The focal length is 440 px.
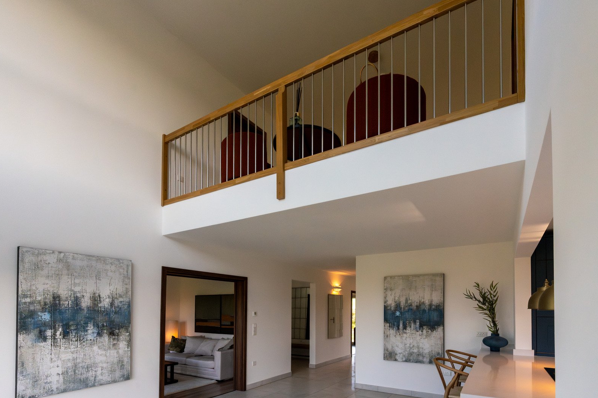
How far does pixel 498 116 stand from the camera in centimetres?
296

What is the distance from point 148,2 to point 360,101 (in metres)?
3.73

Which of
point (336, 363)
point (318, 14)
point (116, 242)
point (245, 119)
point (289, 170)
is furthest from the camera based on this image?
point (336, 363)

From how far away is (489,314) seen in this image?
6.13 meters

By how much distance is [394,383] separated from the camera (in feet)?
23.8

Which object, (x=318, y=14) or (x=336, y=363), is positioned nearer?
(x=318, y=14)

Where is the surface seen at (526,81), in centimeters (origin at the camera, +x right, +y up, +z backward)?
(138, 71, -262)

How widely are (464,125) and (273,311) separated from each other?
19.7 feet

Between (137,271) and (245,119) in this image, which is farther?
(245,119)

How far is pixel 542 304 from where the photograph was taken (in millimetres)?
3559

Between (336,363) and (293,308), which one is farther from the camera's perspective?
(293,308)

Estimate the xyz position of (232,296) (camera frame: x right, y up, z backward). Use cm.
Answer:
(-161, -237, -1064)

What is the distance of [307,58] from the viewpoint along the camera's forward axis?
7436 millimetres

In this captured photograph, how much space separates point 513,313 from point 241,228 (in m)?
3.97

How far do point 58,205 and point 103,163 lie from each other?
78cm

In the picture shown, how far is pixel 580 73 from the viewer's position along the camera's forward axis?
87cm

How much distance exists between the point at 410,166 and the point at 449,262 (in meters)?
4.16

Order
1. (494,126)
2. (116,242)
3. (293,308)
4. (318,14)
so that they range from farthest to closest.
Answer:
(293,308) → (318,14) → (116,242) → (494,126)

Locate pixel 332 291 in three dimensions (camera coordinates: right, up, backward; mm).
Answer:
(845, -2343, -10980)

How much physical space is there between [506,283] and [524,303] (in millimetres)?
713

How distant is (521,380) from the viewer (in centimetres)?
385

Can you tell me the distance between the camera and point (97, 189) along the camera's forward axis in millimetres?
5205

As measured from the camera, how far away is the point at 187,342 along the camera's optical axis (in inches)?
384
